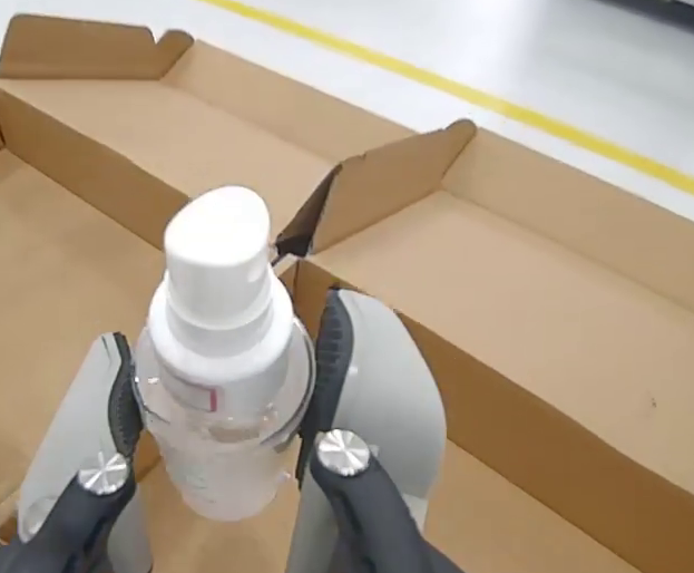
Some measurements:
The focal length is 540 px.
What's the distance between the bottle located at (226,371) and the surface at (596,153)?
179.7 centimetres

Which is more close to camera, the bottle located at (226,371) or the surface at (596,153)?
the bottle located at (226,371)

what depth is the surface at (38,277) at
35.4 centimetres

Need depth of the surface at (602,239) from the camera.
43.5 centimetres

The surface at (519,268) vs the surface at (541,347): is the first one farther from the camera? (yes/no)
yes

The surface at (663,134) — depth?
179.7 centimetres

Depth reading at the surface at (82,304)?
34.4 centimetres

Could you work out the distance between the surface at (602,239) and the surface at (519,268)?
9.2 centimetres

